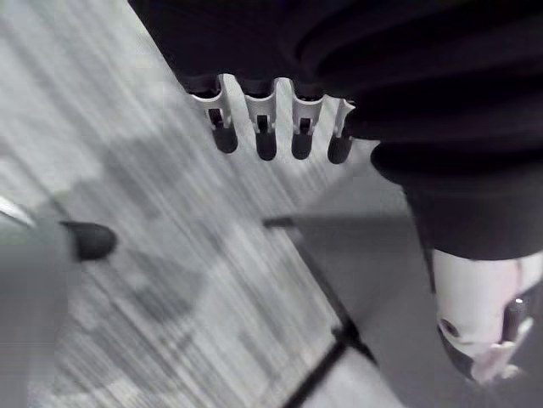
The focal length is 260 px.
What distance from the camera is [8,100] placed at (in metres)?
0.43

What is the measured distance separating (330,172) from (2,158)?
28.25 inches

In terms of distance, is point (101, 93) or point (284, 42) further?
point (101, 93)

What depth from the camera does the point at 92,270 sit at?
0.48m

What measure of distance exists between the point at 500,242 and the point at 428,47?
0.05 meters

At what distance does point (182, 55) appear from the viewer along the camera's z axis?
7.6 cm

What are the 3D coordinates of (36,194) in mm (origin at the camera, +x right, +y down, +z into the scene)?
(-421, -31, 444)

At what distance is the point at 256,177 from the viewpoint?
658 millimetres

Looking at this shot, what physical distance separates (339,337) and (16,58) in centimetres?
94.1

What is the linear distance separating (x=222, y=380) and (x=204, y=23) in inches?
28.45

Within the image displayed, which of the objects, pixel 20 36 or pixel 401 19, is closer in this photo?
pixel 401 19

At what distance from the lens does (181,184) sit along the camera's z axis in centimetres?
56.4

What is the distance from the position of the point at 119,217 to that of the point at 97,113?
0.20 meters

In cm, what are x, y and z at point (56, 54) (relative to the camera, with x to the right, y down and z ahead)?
(-40.2, -28.4, 46.0)

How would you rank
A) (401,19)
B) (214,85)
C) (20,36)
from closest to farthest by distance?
1. (401,19)
2. (214,85)
3. (20,36)

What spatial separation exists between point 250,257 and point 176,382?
314 millimetres

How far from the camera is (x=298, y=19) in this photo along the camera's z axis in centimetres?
5.4

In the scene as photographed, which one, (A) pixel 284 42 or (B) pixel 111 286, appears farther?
(B) pixel 111 286

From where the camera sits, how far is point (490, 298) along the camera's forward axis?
0.249 ft

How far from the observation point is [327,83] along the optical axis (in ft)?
0.21

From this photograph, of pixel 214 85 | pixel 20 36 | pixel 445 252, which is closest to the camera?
pixel 445 252

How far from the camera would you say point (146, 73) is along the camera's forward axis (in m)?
0.53

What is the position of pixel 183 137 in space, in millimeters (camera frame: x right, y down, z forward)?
(-210, -165, 567)
